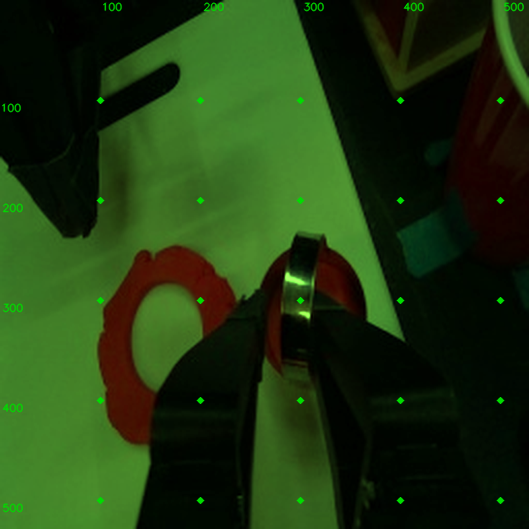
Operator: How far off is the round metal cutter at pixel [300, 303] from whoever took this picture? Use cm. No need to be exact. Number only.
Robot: 11
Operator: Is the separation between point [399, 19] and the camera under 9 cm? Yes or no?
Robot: no
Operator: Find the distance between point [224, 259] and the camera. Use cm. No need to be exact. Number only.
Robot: 21
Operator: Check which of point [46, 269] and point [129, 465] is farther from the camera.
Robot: point [46, 269]
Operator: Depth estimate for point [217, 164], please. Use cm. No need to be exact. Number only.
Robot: 23
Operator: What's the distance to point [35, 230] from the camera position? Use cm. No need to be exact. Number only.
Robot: 25
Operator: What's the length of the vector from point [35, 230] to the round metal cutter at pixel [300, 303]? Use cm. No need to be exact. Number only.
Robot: 24
